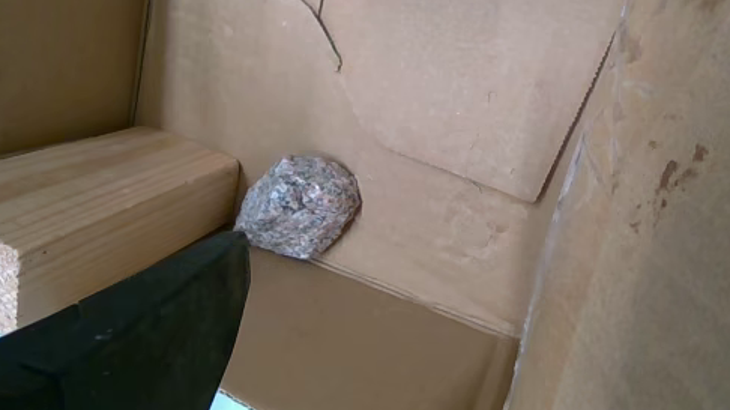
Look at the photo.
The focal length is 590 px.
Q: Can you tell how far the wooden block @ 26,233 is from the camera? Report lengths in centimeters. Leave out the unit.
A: 19.5
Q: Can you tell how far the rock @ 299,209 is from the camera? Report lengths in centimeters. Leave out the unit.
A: 26.4
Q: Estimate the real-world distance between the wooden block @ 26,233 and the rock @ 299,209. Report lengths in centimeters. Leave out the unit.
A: 10.6
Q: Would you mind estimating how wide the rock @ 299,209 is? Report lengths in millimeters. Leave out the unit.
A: 46
